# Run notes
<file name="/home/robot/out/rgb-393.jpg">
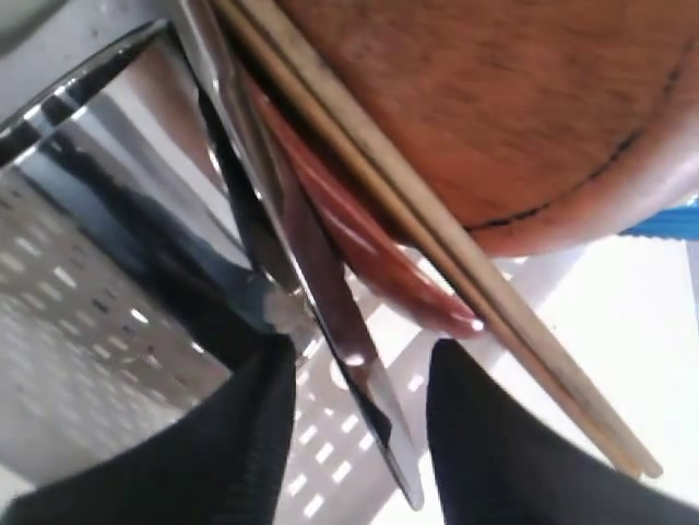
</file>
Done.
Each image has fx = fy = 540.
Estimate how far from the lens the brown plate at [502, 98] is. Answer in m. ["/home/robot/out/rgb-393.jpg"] 0.105
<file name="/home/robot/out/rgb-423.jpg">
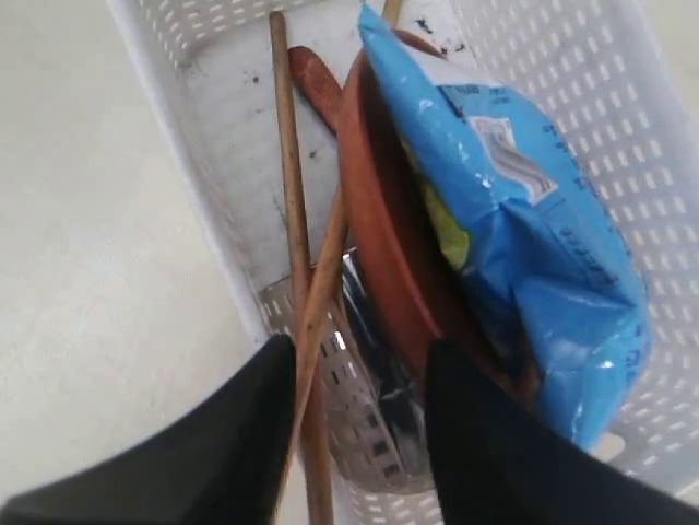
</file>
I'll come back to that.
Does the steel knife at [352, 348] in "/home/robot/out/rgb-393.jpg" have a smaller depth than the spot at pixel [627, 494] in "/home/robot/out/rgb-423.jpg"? no
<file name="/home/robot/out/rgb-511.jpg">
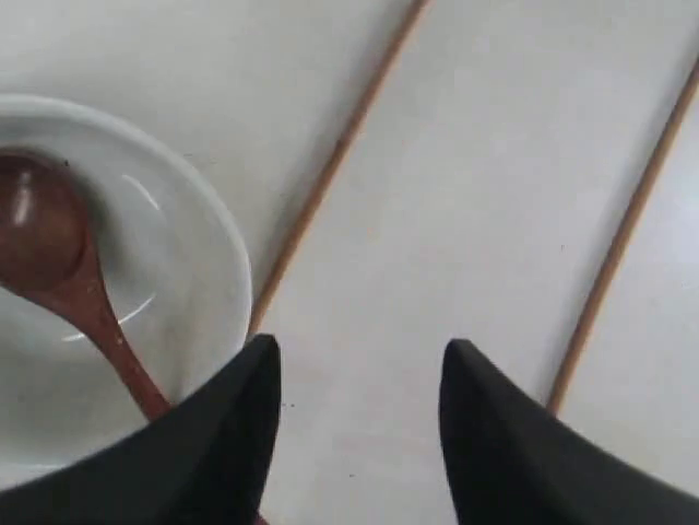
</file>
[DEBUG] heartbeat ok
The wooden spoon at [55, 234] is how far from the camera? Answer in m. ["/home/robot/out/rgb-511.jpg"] 0.185
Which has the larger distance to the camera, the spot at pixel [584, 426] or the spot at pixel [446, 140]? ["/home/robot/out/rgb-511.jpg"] spot at pixel [584, 426]
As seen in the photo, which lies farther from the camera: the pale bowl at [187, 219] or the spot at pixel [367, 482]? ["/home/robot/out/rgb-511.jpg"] spot at pixel [367, 482]
